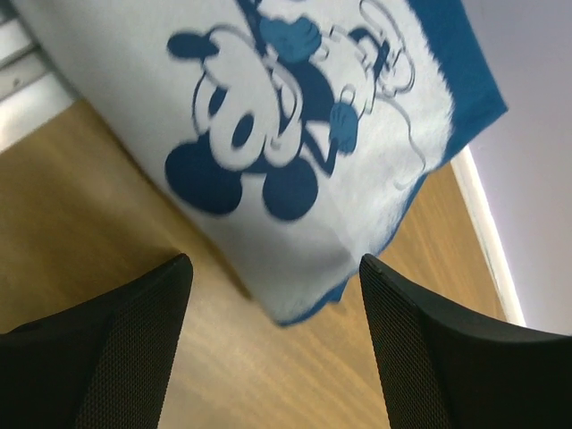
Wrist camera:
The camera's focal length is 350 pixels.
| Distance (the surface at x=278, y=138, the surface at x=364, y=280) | 2.6 in |
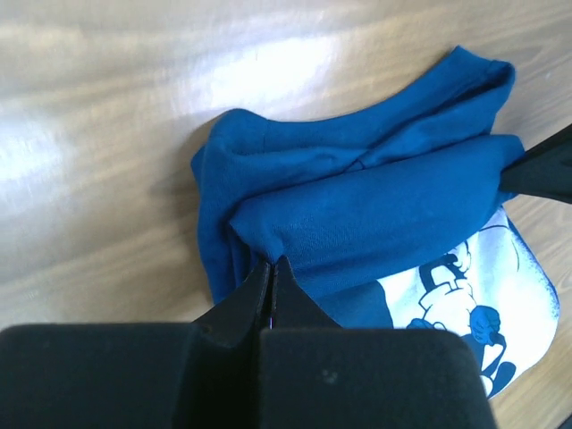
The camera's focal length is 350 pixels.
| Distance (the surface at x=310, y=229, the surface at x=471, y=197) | 3.9 in |
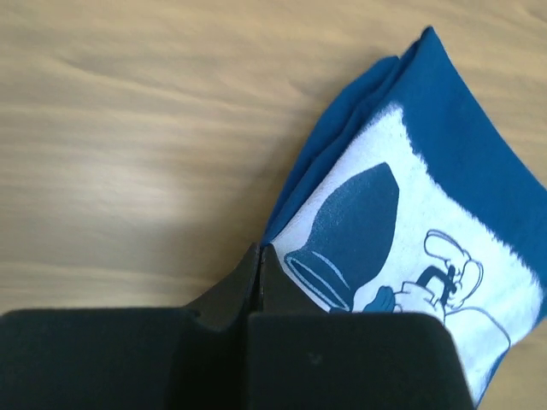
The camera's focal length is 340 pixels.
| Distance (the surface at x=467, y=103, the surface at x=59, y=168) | 9.0 in |
